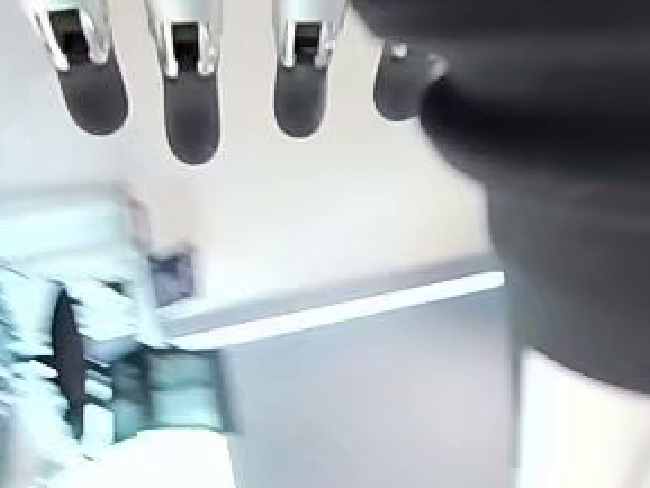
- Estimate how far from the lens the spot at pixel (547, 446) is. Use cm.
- ~8.2 cm.
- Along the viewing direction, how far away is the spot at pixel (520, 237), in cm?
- ~6.9 cm.
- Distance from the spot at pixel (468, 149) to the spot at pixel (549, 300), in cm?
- ~1.8 cm.
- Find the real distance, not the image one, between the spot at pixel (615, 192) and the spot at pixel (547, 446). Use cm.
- ~3.6 cm.
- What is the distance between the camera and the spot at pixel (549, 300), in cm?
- ~7.1 cm.
